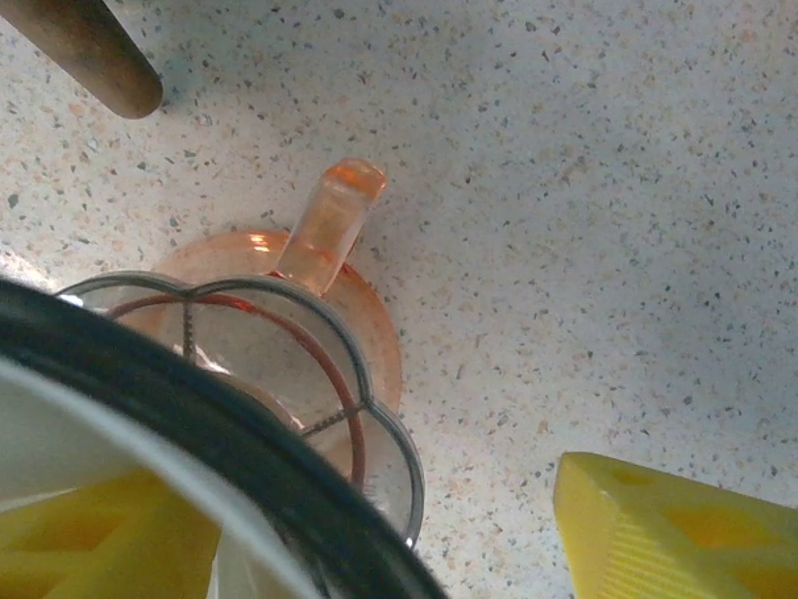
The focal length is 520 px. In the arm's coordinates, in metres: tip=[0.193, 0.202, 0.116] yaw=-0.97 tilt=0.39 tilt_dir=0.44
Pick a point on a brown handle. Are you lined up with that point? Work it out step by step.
Brown handle: pixel (50, 3)
Going straight down, the gripper lands at: (383, 444)
Gap right in the picture ≈ -0.068 m
Gap up in the picture ≈ 0.094 m
Picture right, in the arm's axes = (cos(yaw), sin(yaw)) = (cos(-0.97), sin(-0.97)) = (0.565, -0.825)
Picture up, in the arm's axes = (-sin(yaw), cos(yaw)) = (0.825, 0.565)
Move = gap right · picture right + gap up · picture up = -0.068 · (0.565, -0.825) + 0.094 · (0.825, 0.565) = (0.039, 0.109) m
Goal = tip + move = (0.193, 0.202) + (0.039, 0.109) = (0.232, 0.311) m
Distance to move = √(0.039² + 0.109²) = 0.116 m
Lined up (within 0.02 m)? 0.116 ≥ 0.02, so no
